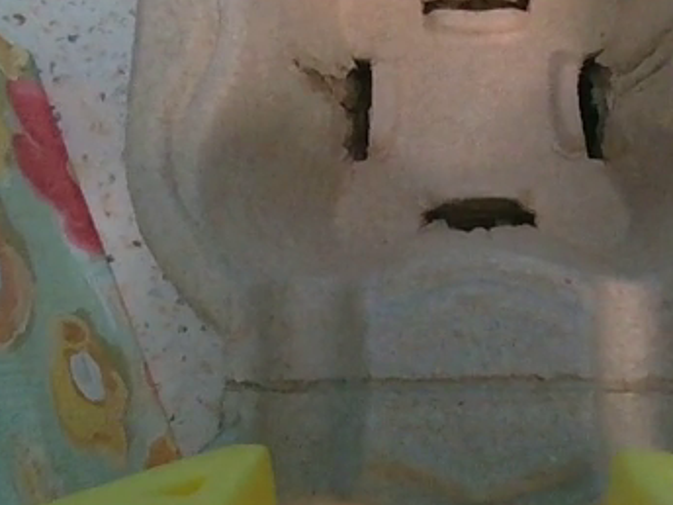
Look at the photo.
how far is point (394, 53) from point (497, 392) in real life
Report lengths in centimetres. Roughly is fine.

~8 centimetres

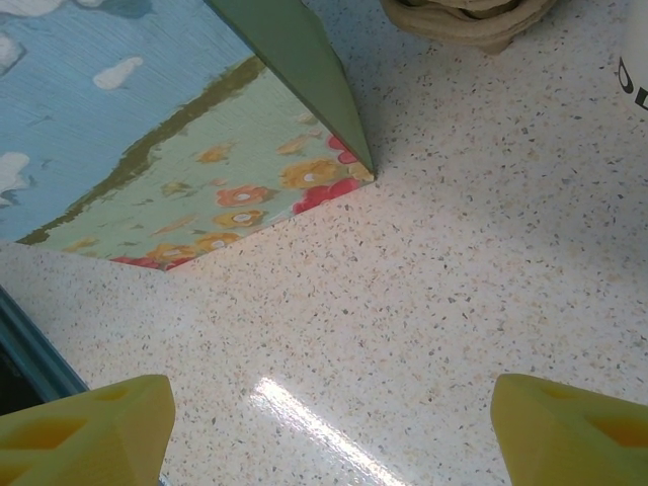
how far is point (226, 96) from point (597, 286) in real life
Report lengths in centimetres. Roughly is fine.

~21 centimetres

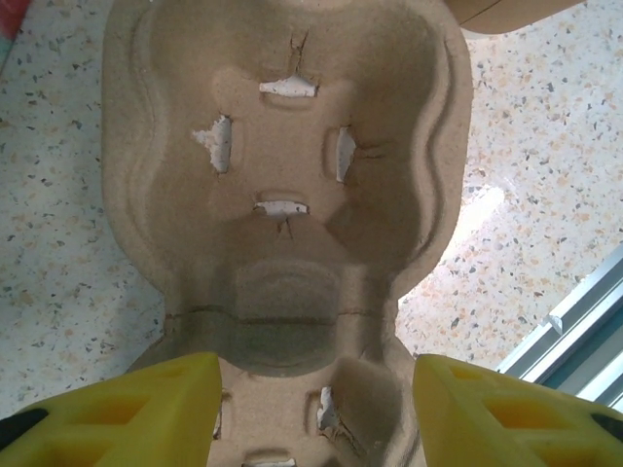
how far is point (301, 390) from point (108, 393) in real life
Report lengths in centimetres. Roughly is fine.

~10 centimetres

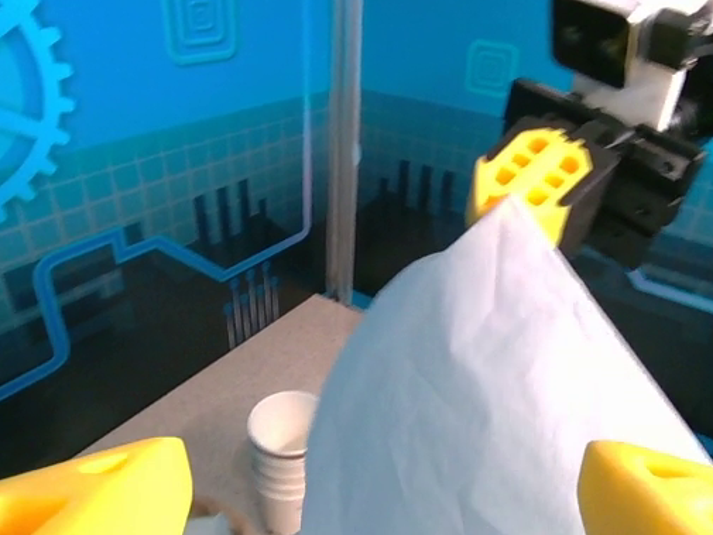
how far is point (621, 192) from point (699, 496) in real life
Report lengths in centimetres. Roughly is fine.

~23 centimetres

